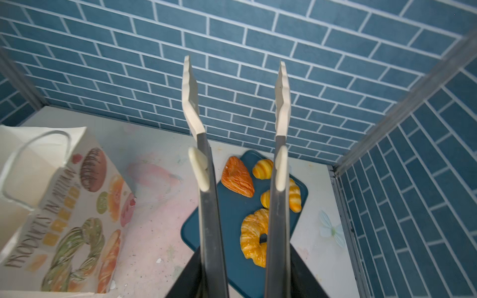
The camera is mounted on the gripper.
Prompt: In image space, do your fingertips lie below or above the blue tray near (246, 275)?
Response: above

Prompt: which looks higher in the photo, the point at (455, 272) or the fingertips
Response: the fingertips

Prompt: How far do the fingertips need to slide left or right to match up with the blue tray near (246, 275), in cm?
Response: 1.1 cm right

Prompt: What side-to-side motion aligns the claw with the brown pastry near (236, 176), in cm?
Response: 1.5 cm left

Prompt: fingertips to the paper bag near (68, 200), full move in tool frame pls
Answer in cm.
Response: 25.5 cm left, 7.8 cm down and 13.4 cm forward

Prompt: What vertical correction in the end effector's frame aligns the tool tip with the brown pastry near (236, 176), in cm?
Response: 21.1 cm down

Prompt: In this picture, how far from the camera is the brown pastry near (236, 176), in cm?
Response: 54.0 cm

